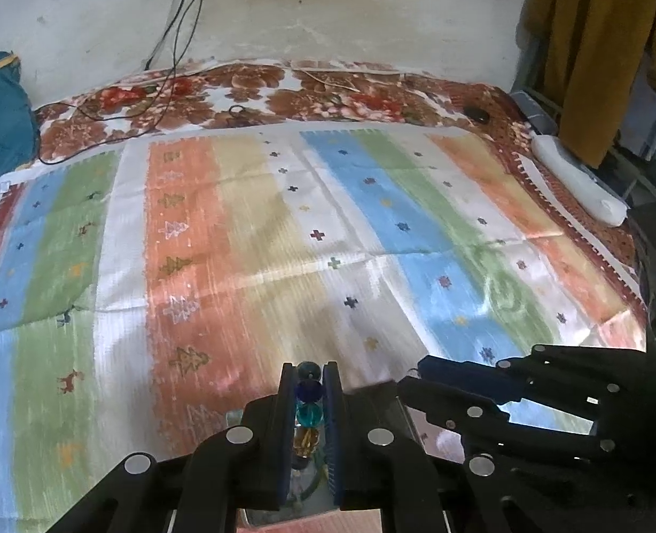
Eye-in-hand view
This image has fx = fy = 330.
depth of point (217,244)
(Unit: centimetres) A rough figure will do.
40
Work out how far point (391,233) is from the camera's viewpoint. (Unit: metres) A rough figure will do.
0.47
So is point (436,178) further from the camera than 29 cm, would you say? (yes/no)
Yes
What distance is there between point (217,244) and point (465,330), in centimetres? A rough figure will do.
33
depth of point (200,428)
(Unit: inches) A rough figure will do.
10
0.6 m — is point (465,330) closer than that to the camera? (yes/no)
Yes
